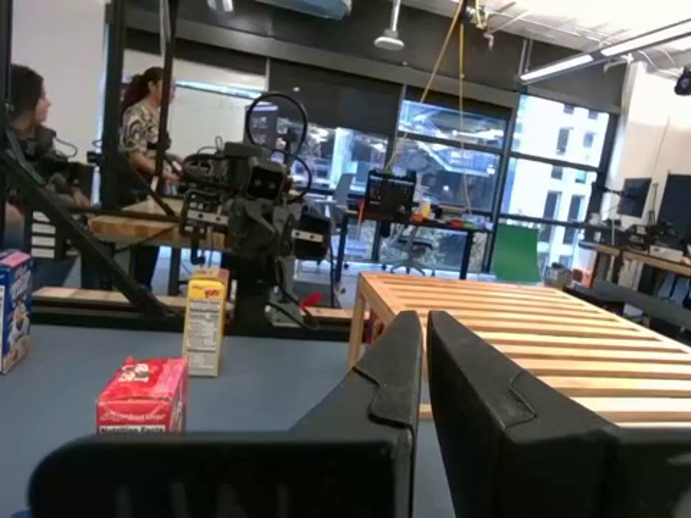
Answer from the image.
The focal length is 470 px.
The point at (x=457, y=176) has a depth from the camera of 399.8 centimeters.
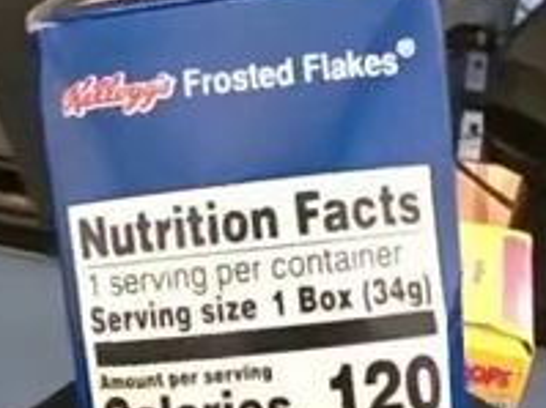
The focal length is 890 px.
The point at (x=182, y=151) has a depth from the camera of 8.2 centimeters.
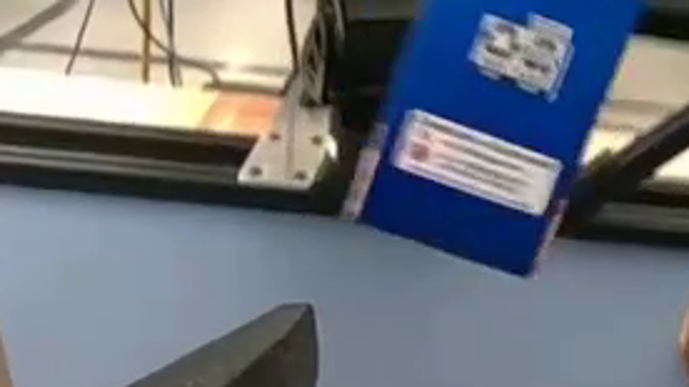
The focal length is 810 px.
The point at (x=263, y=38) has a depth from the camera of 280.2 centimeters.
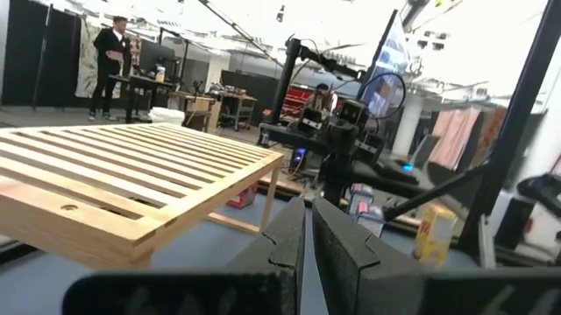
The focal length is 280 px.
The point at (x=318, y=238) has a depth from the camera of 8.9 centimeters.
